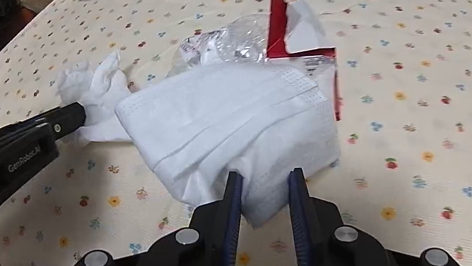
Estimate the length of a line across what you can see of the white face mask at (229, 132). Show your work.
Actual size ≈ 9.1 cm
Edge pixels: (164, 184), (304, 73)
Apparent size = √((304 − 164)² + (184 − 73)²) = 179 px
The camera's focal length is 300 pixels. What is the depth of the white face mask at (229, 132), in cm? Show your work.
Depth = focal length × actual size / apparent size = 300 × 9.1 / 179 = 15.3 cm
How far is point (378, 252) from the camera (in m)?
0.068
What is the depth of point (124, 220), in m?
0.158
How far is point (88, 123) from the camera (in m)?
0.196
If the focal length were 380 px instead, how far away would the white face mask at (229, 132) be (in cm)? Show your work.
Depth = focal length × actual size / apparent size = 380 × 9.1 / 179 = 19.3 cm
